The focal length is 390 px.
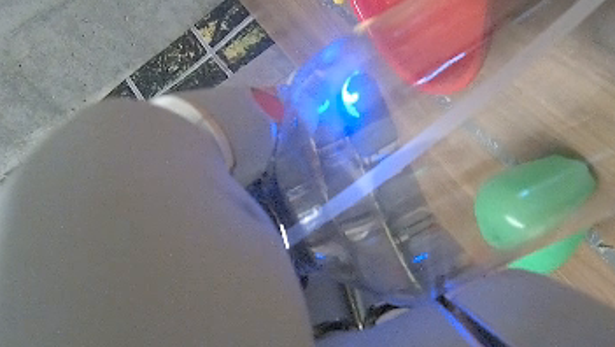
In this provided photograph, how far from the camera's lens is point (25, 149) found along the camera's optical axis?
1015mm

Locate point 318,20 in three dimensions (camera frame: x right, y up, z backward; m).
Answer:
(0.016, 0.195, -0.593)

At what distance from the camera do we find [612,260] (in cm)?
28.2

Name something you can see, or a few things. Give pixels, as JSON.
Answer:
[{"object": "green apple", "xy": [533, 200]}]

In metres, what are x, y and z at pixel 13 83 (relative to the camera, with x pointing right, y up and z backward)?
(-0.650, 0.176, -0.923)

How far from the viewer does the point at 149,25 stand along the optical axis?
39.45 inches

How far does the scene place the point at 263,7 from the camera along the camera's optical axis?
0.84 metres

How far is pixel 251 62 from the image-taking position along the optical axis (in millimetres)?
938

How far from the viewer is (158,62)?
40.30 inches

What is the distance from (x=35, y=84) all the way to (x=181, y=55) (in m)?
0.33

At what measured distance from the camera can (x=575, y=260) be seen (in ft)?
1.05

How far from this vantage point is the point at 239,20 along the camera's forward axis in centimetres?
100.9
